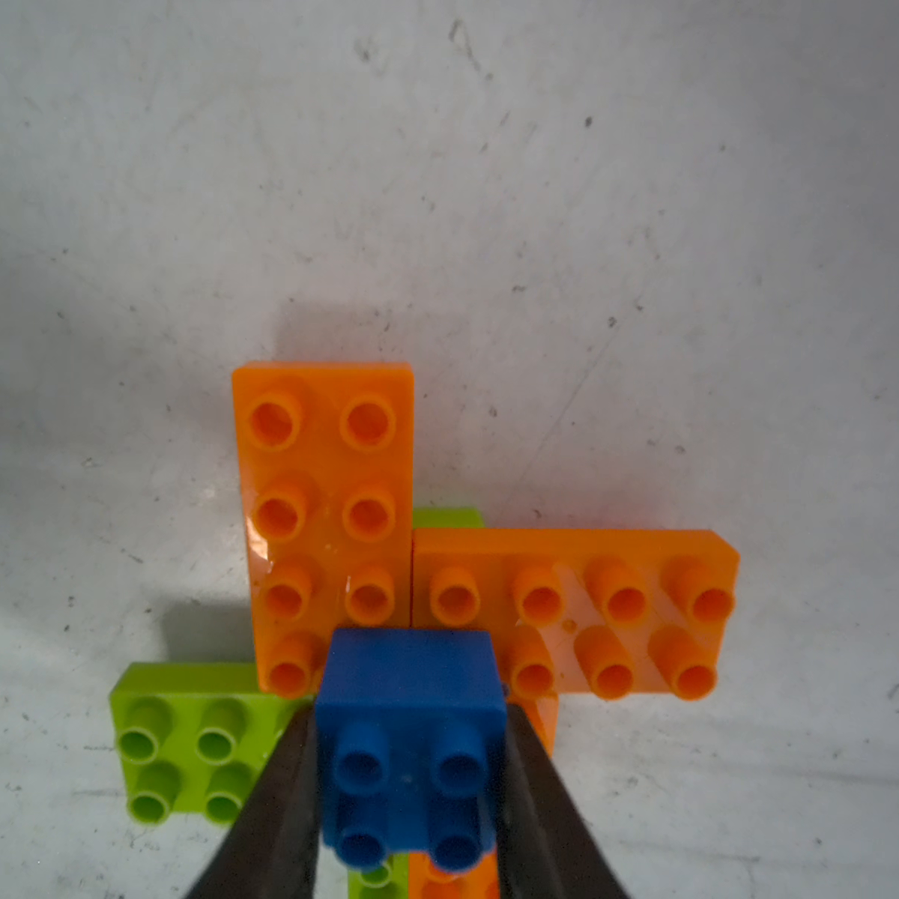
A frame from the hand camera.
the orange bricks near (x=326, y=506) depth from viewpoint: 9.1 cm
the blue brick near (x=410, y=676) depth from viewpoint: 8.7 cm
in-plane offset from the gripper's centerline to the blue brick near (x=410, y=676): 0.2 cm to the left; 1.6 cm up
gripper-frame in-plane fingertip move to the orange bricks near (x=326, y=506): 1.7 cm to the left; 3.8 cm up
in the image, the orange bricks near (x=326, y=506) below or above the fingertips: above
